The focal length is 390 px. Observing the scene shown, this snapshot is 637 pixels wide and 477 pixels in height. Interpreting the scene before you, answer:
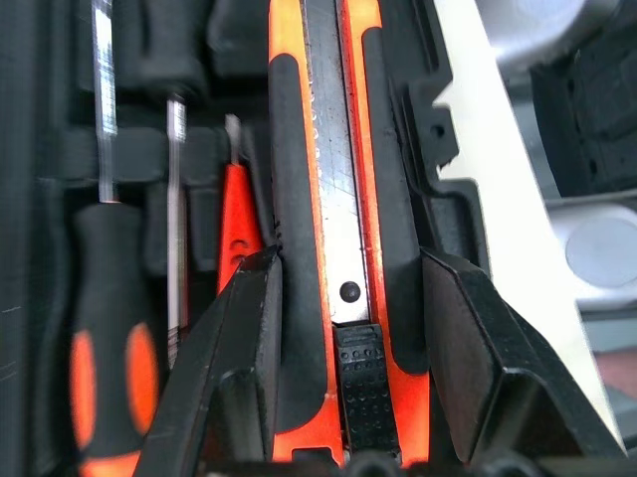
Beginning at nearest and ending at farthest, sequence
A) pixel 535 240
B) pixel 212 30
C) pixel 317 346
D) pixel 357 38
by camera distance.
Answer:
1. pixel 317 346
2. pixel 357 38
3. pixel 212 30
4. pixel 535 240

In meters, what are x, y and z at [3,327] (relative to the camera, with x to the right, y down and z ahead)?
(-0.087, 0.025, 0.107)

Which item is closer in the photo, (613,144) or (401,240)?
(401,240)

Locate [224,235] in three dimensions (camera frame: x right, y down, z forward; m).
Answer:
(-0.030, -0.001, 0.124)

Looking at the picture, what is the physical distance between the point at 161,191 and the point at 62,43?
6.5 centimetres

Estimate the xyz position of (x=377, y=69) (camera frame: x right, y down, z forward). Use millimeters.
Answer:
(17, -48, 111)

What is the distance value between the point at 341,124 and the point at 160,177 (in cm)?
6.1

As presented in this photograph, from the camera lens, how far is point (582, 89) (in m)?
0.325

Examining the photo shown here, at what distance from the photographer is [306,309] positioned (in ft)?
0.305

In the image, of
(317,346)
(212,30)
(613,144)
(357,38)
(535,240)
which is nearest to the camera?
(317,346)

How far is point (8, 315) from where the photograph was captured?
0.354 ft

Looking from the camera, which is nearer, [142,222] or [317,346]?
[317,346]

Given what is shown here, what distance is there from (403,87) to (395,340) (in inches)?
3.56

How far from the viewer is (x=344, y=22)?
11.4cm

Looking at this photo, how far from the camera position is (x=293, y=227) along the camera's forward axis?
100mm

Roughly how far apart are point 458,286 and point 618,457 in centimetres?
3.4

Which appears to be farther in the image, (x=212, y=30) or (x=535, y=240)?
(x=535, y=240)

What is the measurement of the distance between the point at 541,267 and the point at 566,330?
26 mm

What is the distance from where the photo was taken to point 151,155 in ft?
0.416

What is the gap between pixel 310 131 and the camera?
10.7cm

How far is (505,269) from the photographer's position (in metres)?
0.157

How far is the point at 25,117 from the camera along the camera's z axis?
0.121m

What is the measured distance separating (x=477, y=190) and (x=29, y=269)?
139 mm
